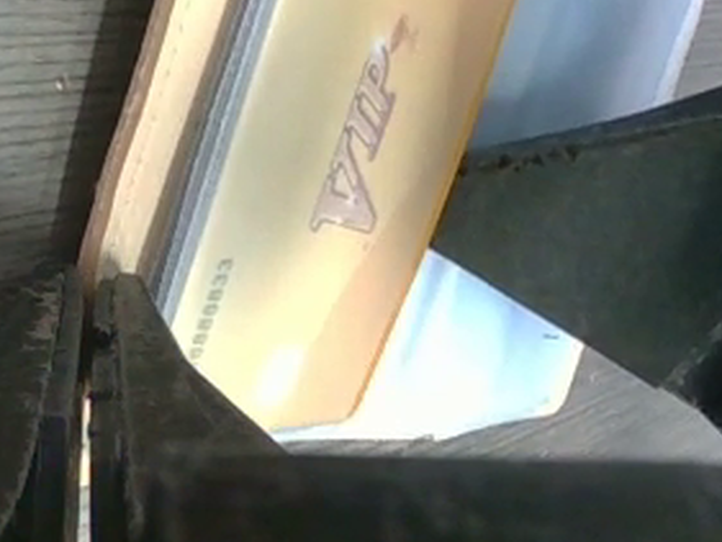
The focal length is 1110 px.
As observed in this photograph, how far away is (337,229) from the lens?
0.560 feet

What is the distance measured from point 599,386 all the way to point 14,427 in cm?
23.7

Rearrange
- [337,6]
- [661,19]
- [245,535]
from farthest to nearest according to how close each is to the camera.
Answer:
[661,19] > [337,6] > [245,535]

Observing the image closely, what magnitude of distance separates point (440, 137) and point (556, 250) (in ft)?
0.106

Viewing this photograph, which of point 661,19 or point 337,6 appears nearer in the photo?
point 337,6

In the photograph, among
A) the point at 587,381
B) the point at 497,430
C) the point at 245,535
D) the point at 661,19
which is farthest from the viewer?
the point at 587,381

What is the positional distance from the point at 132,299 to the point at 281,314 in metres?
0.040

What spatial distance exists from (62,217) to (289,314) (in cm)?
4.1

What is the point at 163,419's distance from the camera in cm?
9.3

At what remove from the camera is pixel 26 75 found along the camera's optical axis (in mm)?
131

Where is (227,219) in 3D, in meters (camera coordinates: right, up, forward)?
(-0.018, 0.007, 0.153)

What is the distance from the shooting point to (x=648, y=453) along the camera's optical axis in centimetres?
35.6

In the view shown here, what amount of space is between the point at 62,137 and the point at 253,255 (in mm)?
34

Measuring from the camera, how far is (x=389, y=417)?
0.202 meters

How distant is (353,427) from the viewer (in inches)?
7.68

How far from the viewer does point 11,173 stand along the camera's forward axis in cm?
13.4

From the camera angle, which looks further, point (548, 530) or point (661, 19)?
point (661, 19)

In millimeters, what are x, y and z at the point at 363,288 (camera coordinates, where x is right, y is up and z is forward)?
(0, -3, 181)

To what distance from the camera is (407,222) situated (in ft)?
0.604

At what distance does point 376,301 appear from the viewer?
7.29 inches

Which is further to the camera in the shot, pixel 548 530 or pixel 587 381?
pixel 587 381

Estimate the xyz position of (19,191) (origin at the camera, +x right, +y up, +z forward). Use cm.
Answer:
(-4.3, 1.0, 13.6)
